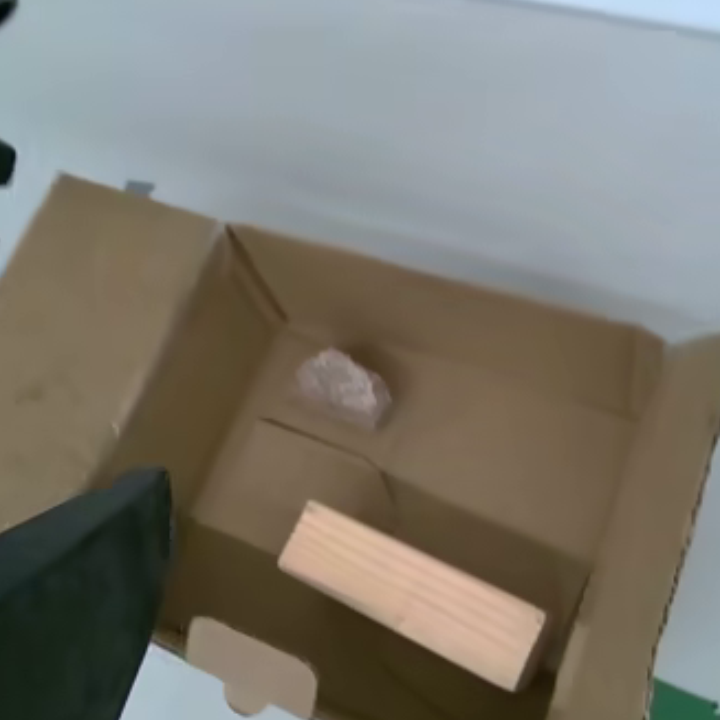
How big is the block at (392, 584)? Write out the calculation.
True span: about 12.3 cm
Edges: (293, 534), (535, 656)
Span in pixels = sqrt((535 - 293)^2 + (656 - 534)^2) = 271 px
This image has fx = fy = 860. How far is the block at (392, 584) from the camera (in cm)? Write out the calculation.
Distance = focal length * true span / span in pixels = 860 * 12.3 / 271 = 39.0 cm
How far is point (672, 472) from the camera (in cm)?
30.0
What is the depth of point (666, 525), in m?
0.284
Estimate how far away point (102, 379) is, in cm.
40.2
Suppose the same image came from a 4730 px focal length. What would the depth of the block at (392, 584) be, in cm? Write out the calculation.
Distance = focal length * true span / span in pixels = 4730 * 12.3 / 271 = 214.7 cm
